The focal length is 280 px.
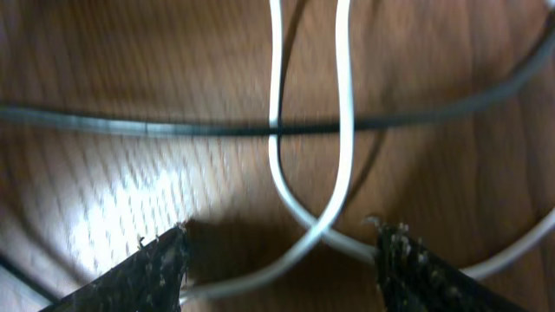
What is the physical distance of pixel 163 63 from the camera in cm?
10.2

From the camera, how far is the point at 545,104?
104mm

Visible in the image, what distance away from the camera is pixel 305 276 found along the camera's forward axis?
0.341 ft

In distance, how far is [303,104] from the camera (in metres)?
0.10

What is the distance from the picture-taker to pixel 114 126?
0.10 meters

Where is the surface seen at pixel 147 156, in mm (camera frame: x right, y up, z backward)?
(-46, -1, -102)

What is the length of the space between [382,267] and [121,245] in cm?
9.1

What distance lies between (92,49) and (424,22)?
0.12m

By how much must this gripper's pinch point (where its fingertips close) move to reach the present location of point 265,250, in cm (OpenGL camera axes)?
(-0.3, 0.0, -0.9)

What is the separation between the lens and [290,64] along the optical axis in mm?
102

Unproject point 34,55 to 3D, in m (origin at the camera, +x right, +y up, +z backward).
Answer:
(-0.087, 0.036, -0.101)

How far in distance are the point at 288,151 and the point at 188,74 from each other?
1.80 inches

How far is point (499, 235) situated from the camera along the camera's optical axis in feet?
0.34

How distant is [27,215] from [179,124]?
6.6cm

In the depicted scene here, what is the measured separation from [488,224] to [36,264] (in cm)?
16.9

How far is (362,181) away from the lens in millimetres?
103

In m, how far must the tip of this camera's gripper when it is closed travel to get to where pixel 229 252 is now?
0.02

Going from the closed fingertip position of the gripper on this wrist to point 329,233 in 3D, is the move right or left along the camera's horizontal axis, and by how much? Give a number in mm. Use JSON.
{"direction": "right", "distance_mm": 21}

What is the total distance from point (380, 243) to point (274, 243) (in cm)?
3.7

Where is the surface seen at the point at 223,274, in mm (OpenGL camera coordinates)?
(-19, -44, -104)

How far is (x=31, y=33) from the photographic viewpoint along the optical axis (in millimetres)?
100
